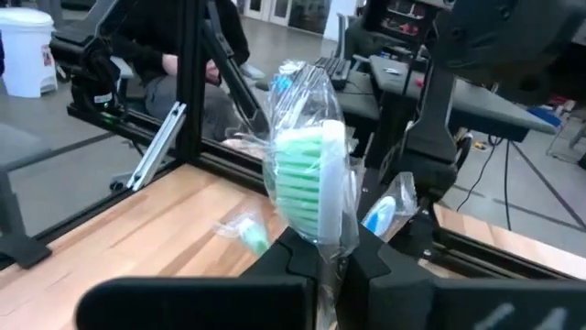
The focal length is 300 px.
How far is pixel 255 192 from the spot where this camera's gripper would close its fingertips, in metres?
0.395

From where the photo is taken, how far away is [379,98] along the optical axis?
837 millimetres

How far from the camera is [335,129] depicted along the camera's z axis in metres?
0.075

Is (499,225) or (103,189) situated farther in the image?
(499,225)

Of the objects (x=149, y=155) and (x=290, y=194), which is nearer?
(x=290, y=194)

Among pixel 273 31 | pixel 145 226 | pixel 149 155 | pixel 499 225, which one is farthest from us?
pixel 273 31

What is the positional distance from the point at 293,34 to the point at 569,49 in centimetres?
539.0

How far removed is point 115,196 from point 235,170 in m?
0.183

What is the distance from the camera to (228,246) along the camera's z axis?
14.97 inches

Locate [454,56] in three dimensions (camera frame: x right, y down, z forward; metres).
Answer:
(0.076, -0.051, 0.138)

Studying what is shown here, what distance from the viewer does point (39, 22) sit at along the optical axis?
2067 millimetres

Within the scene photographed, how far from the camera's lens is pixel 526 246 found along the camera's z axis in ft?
1.699

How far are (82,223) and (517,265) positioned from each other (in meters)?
0.606

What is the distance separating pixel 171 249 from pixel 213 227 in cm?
6.3

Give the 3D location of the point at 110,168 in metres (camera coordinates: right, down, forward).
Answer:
(-1.083, 0.015, 1.746)

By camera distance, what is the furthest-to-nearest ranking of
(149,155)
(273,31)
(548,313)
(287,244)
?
(273,31), (149,155), (287,244), (548,313)

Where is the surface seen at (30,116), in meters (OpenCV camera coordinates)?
(-1.840, -0.341, 2.061)

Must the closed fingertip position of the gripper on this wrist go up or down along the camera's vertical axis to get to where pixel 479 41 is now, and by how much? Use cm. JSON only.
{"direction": "up", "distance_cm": 7.3}

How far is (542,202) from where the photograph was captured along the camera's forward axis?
8.840ft

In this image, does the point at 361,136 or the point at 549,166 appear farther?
the point at 549,166

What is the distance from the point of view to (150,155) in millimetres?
455

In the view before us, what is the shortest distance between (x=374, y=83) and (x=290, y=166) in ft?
3.174

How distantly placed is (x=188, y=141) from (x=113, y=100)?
222 mm

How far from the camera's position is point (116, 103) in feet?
1.957

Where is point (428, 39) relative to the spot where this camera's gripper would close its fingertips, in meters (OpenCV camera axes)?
(0.065, -0.089, 0.057)

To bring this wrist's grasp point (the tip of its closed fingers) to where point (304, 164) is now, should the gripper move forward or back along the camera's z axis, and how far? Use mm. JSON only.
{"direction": "back", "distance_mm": 33}

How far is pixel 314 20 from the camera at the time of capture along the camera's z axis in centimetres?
476.2
